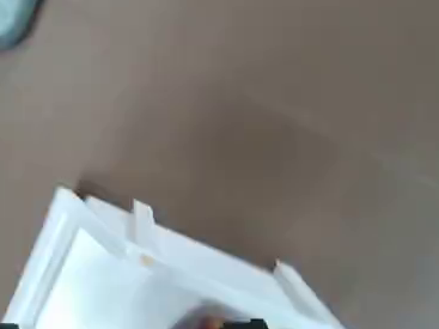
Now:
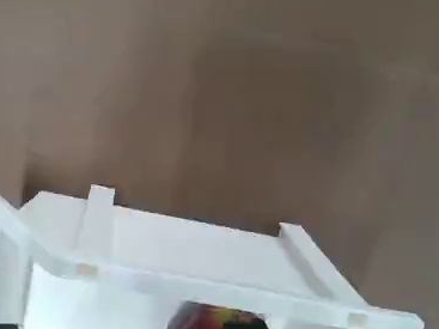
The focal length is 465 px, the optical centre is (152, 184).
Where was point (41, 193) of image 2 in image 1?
[93, 198]
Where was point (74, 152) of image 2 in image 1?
[125, 170]
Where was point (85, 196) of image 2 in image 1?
[129, 209]
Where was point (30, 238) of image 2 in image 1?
[97, 224]
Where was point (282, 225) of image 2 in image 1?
[278, 262]
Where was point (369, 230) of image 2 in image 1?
[345, 282]
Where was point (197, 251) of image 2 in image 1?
[216, 268]
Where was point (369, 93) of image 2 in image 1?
[364, 172]
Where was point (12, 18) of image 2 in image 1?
[104, 55]
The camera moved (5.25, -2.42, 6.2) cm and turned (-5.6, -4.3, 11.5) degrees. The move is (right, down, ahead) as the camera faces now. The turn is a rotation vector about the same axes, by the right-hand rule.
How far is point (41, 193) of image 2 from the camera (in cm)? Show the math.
In image 1: (93, 198)
Lens distortion: small
Without the rotation = (93, 198) rotated by (5.6, 4.3, -11.5) degrees = (127, 161)
Parallax in x = 127 − 41 = 86 px
Pixels from centre = 127 − 152 = -25 px
Depth = (focal length × move right − pixels from centre × move ahead) ÷ parallax = (465 × 5.25 − (-25) × 6.2) ÷ 86 = (2441.25 − (-155)) ÷ 86 = 2596.25 ÷ 86 = 30.2 cm
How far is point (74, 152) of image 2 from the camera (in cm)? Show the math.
In image 1: (125, 170)
Lens distortion: small
Without the rotation = (125, 170) rotated by (5.6, 4.3, -11.5) degrees = (153, 127)
Parallax in x = 153 − 74 = 79 px
Pixels from centre = 153 − 152 = 1 px
Depth = (focal length × move right − pixels from centre × move ahead) ÷ parallax = (465 × 5.25 − 1 × 6.2) ÷ 79 = (2441.25 − 6.2) ÷ 79 = 2435.05 ÷ 79 = 30.8 cm
